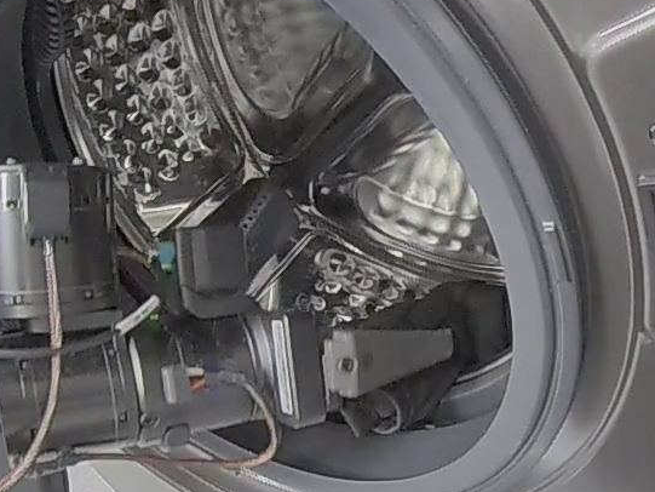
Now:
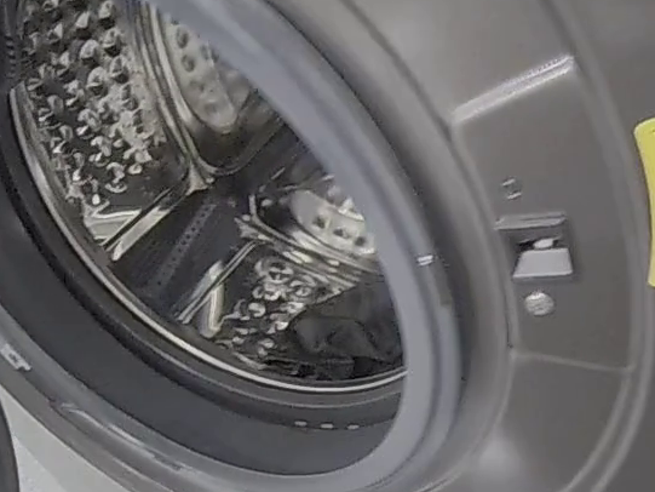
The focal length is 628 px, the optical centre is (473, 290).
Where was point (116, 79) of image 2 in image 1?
[168, 63]
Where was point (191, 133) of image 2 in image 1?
[246, 121]
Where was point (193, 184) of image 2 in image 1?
[248, 173]
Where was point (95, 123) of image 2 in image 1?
[145, 108]
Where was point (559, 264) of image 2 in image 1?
out of view
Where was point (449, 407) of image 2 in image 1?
[562, 400]
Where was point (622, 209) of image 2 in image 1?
out of view
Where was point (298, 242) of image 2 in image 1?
[360, 233]
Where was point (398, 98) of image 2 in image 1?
[522, 28]
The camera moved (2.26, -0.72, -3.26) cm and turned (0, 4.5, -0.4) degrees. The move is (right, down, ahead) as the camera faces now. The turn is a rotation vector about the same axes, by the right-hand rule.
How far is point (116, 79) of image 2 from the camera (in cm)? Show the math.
Same point in image 1: (168, 63)
Lens distortion: too large to triangulate
Depth ~ 53.3 cm
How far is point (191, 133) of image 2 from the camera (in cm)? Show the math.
Same point in image 1: (246, 121)
Lens distortion: too large to triangulate
Depth ~ 60.7 cm
